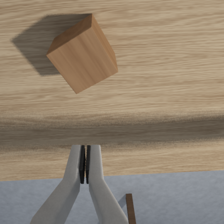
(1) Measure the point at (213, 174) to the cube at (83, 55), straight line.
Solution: I get 81.7in.
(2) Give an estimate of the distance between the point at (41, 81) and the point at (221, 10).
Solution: Looks like 9.2in.
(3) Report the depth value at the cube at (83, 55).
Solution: Close to 8.1in.
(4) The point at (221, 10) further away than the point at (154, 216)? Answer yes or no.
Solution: no
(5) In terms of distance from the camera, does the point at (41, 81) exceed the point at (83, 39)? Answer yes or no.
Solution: yes
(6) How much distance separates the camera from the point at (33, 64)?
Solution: The camera is 10.3in from the point at (33, 64).
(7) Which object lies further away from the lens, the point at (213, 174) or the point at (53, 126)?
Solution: My answer is the point at (213, 174).
